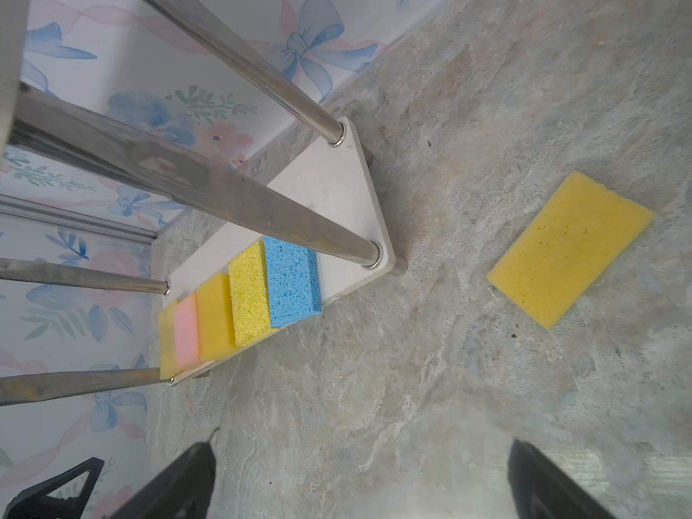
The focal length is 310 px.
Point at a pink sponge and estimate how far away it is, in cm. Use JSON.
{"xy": [186, 309], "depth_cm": 50.4}
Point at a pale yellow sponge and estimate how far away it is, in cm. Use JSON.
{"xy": [249, 266], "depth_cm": 44.2}
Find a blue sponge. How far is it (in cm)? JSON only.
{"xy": [293, 279], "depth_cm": 38.5}
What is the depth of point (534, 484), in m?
0.080
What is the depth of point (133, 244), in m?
0.872
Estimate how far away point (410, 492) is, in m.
0.350
